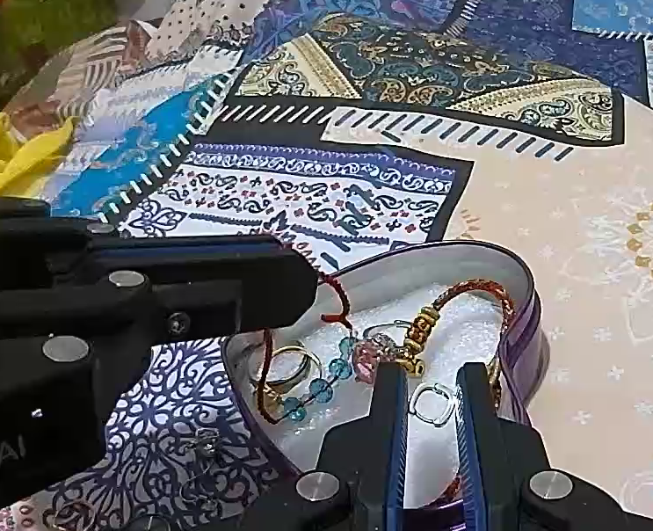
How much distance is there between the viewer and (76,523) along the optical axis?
168 mm

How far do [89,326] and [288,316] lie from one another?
0.052 m

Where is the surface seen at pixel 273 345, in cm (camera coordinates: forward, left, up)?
(17.5, 1.7, -2.6)

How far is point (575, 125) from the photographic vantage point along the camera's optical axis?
262mm

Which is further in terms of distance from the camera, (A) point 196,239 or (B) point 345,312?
(B) point 345,312

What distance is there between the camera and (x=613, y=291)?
175 millimetres

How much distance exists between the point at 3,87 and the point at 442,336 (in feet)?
5.888

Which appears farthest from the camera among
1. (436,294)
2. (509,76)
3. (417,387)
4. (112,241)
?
(509,76)

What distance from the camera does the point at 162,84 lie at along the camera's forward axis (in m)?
0.565

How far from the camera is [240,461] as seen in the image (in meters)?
0.174

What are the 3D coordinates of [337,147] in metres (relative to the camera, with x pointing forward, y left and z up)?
(0.284, -0.005, 0.062)

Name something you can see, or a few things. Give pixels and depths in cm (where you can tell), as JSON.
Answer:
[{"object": "thin red cord", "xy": [342, 296]}, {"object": "patchwork bedspread", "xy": [614, 212], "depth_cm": 20.3}, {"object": "heart-shaped purple tin", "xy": [531, 322], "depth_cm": 15.0}, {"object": "braided red-and-gold bracelet", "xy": [483, 293]}, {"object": "silver ring", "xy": [431, 403]}]

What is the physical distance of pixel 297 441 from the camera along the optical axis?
0.146m

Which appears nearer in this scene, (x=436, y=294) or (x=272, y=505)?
(x=272, y=505)

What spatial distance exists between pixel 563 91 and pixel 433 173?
0.333 feet

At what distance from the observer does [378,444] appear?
0.297 ft

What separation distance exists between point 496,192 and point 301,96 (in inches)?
5.45

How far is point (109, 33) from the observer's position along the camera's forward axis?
104.7cm
